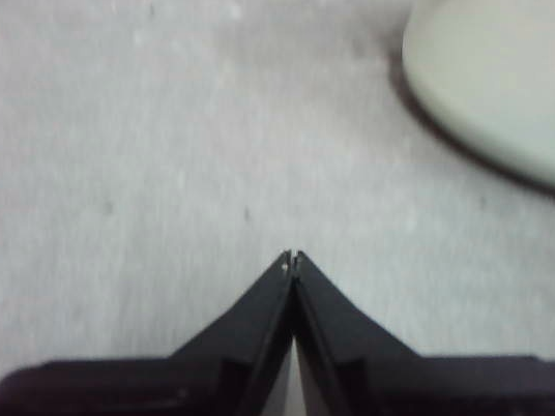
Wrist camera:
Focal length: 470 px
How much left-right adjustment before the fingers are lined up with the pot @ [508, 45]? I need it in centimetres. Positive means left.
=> -12.1
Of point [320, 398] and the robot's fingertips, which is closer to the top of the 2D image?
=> the robot's fingertips
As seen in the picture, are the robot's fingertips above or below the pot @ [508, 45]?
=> below
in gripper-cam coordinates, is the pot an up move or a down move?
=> up
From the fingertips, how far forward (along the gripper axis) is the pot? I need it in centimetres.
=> 15.8
